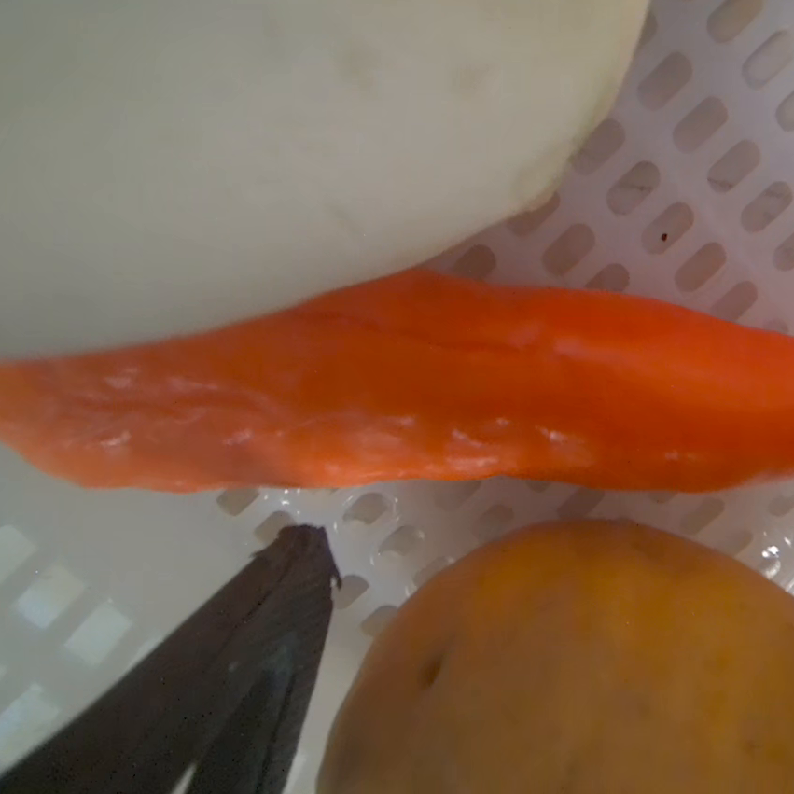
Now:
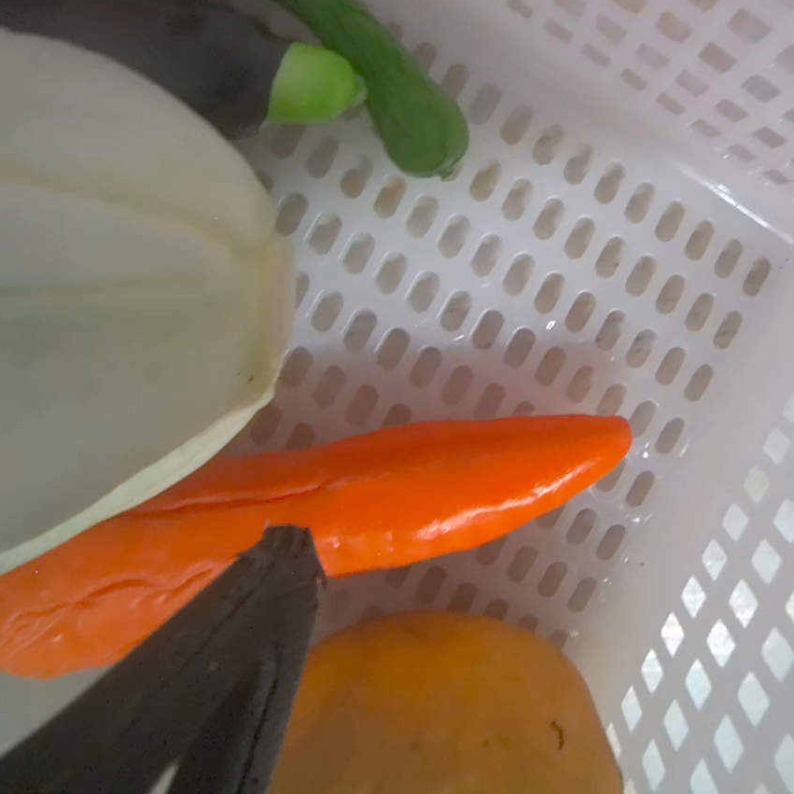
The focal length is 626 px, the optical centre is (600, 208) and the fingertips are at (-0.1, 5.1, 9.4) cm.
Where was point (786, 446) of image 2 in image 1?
out of view
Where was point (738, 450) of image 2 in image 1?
out of view
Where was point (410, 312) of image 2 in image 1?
[673, 145]
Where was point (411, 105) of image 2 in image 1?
out of view
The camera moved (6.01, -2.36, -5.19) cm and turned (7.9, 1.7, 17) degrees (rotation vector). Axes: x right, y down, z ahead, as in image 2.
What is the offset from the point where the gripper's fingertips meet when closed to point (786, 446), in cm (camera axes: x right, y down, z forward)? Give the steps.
In image 1: out of view, so can't triangulate
Depth ≈ 16.2 cm
Right of the camera ≈ 4.8 cm
Down from the camera ≈ 5.8 cm
From the fingertips = (right, down, depth) - fingertips = (4.8, 5.8, 16.2) - (-0.1, 5.1, 9.4) = (4.9, 0.7, 6.8) cm
Between the fingers? no
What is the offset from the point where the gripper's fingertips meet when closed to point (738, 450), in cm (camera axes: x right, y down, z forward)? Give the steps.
In image 1: out of view, so can't triangulate
Depth ≈ 17.6 cm
Right of the camera ≈ 3.9 cm
Down from the camera ≈ 6.4 cm
From the fingertips = (right, down, depth) - fingertips = (3.9, 6.4, 17.6) - (-0.1, 5.1, 9.4) = (4.0, 1.3, 8.2) cm
Between the fingers? no
